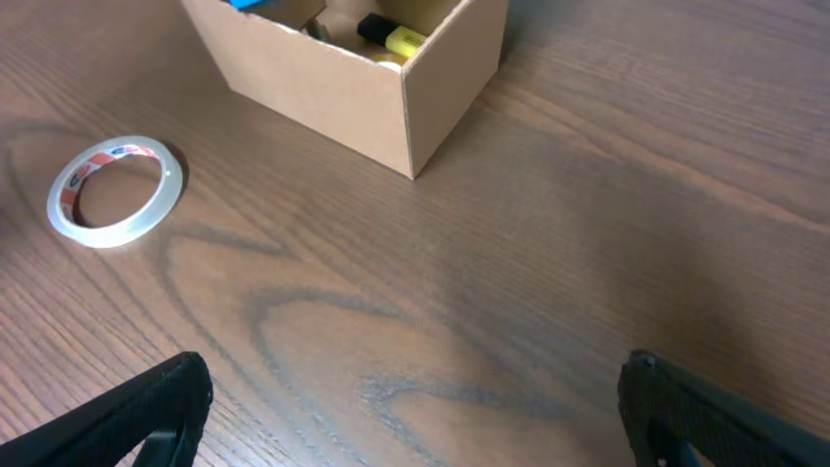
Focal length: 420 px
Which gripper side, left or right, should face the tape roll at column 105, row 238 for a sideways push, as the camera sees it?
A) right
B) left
B

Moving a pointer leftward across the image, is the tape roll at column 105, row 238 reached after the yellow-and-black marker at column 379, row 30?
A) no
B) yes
B

